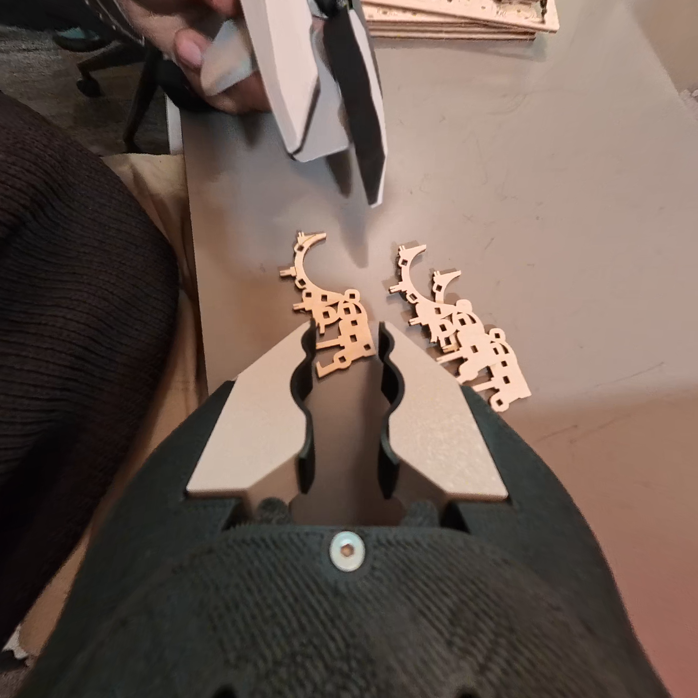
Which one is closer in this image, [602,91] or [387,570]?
[387,570]

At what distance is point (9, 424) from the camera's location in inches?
5.44

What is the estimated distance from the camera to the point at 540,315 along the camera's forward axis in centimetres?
17.5

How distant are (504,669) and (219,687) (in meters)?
0.037

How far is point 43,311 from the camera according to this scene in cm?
15.0

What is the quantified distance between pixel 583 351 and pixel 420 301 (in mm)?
100

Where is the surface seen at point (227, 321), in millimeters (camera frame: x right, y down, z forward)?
(-66, -15, 159)

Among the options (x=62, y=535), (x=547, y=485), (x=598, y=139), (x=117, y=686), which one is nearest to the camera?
(x=117, y=686)

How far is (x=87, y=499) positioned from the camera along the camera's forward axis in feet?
0.563

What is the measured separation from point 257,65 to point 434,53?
0.207 m

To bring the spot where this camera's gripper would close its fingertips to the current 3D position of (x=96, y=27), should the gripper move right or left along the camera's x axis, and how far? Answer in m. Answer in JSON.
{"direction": "left", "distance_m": 0.157}

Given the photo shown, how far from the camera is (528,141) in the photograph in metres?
0.216

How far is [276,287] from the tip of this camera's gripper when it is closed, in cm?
4.8

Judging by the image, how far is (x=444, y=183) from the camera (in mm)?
199

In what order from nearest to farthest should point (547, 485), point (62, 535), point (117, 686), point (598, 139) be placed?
point (117, 686) < point (547, 485) < point (62, 535) < point (598, 139)

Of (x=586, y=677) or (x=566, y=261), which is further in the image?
(x=566, y=261)

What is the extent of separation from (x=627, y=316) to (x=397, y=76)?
0.237 m

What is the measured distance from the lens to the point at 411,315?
0.168 metres

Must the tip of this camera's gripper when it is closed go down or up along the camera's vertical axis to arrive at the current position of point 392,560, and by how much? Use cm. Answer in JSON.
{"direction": "down", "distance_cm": 5.0}

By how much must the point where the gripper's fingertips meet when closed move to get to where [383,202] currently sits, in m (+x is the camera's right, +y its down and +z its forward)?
(0.023, -0.081, 0.038)

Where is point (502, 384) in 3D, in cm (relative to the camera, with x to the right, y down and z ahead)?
(8.2, 1.9, 15.7)

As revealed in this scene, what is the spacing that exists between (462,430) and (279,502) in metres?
0.048

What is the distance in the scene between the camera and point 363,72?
0.496 ft

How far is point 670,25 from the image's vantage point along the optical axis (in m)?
0.274

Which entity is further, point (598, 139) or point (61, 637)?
point (598, 139)

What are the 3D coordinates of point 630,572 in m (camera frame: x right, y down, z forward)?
(0.131, 0.104, 0.137)

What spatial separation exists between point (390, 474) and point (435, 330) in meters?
0.102
